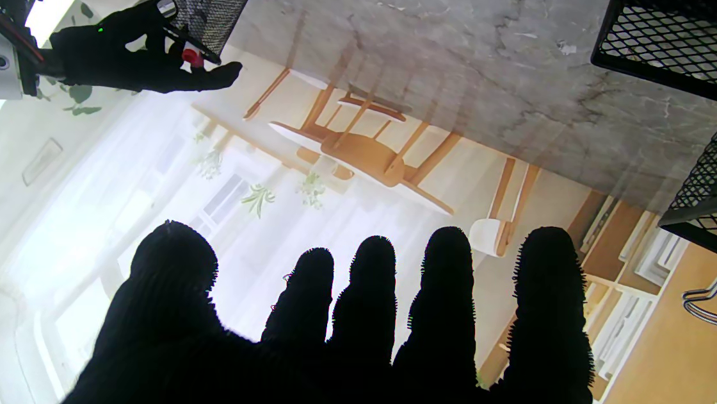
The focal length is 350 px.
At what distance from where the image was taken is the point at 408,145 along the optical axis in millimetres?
552

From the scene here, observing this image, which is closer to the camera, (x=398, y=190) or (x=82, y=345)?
(x=398, y=190)

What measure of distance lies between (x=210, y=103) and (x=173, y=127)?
10.2 cm

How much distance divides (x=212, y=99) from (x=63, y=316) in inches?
20.99

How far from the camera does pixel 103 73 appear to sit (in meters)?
0.346

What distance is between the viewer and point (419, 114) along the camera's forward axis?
53.5 cm

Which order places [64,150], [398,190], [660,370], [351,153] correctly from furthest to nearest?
[64,150], [351,153], [398,190], [660,370]

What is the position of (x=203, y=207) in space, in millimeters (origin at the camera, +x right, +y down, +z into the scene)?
(-300, 11, 672)

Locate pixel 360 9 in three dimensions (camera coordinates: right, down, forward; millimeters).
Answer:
(1, -175, 325)

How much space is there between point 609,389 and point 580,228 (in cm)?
17.6

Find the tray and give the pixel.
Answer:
(669, 36)

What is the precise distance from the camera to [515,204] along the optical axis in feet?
1.515

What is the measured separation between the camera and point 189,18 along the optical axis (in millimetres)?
364

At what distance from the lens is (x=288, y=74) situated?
0.739 m

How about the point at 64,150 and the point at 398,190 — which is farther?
the point at 64,150

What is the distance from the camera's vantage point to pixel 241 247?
1.915 feet

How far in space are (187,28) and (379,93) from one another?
10.93 inches

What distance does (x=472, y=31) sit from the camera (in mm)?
263
